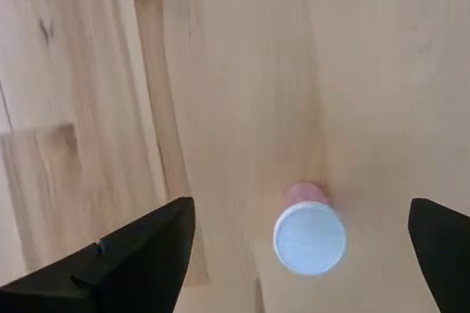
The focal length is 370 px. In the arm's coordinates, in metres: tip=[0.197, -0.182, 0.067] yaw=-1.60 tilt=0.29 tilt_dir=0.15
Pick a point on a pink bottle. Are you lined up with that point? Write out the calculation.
Pink bottle: at (307, 227)
Going straight down, the gripper lands at: (304, 180)
Gap right in the image ≈ -0.001 m
Gap up in the image ≈ -0.009 m
Image right, in the arm's axes = (cos(yaw), sin(yaw)) = (cos(-1.60), sin(-1.60)) = (-0.029, -1.000)
Image up, in the arm's axes = (-sin(yaw), cos(yaw)) = (1.000, -0.029)
Move = gap right × image right + gap up × image up = -0.001 × (-0.029, -1.000) + (-0.009) × (1.000, -0.029) = (-0.009, 0.001) m
New position = tip + move = (0.197, -0.182) + (-0.009, 0.001) = (0.188, -0.181) m
Distance to move = √((-0.009)² + 0.001²) = 0.009 m
Lined up (within 0.02 m)? 0.009 < 0.02, so yes
